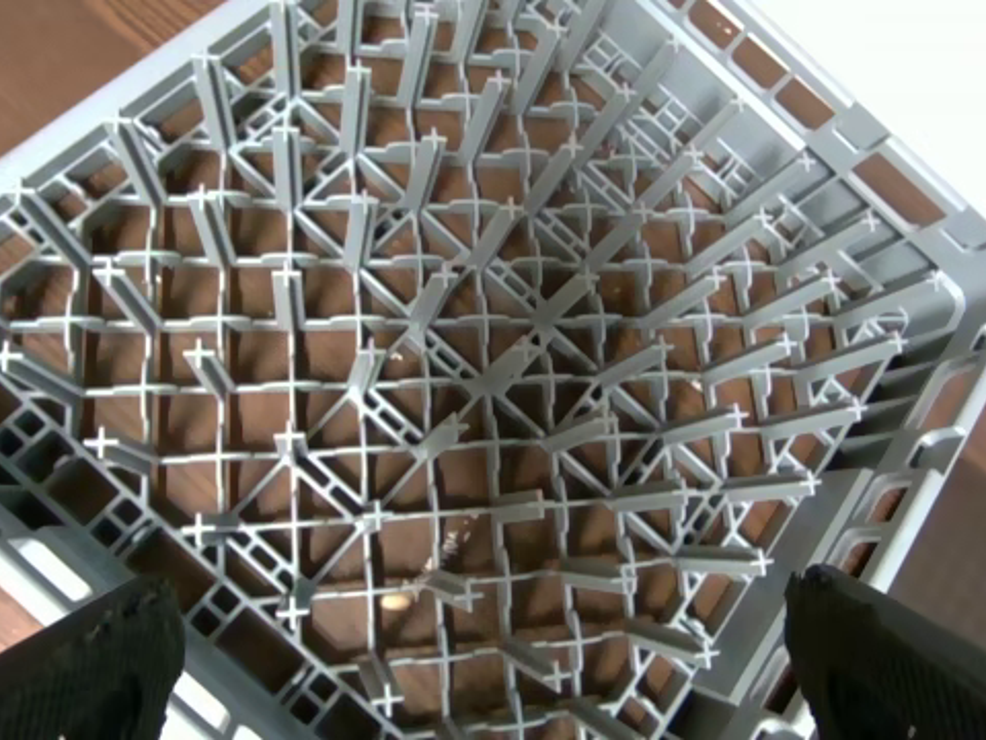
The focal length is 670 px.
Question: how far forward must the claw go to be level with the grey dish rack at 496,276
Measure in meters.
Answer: ~0.339 m.

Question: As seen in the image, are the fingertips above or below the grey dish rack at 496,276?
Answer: Below.

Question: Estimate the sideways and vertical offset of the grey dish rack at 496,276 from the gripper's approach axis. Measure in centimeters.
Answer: Right: 1.3 cm, down: 6.2 cm.

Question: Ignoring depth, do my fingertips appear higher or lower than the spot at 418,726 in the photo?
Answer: Higher.

